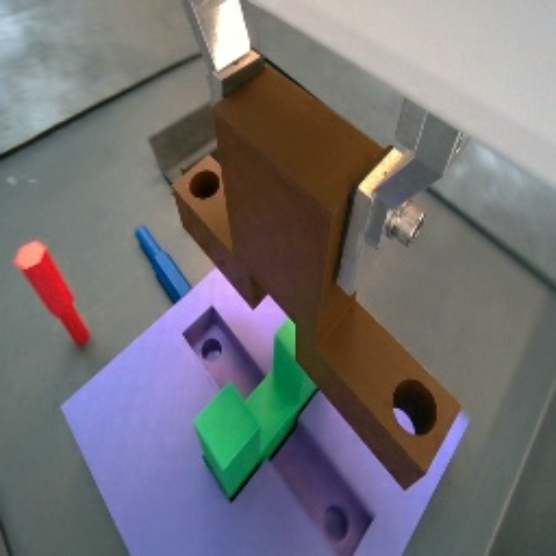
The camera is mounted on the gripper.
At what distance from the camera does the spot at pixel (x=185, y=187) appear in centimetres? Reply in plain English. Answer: 22.7cm from the camera.
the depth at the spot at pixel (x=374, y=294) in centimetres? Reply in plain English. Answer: It's 39.2cm away.
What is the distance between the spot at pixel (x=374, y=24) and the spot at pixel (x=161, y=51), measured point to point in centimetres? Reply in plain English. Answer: Close to 61.3cm.
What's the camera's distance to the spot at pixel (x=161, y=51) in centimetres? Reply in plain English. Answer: It's about 58.1cm away.
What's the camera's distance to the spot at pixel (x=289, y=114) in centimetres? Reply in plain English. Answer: The depth is 13.9cm.
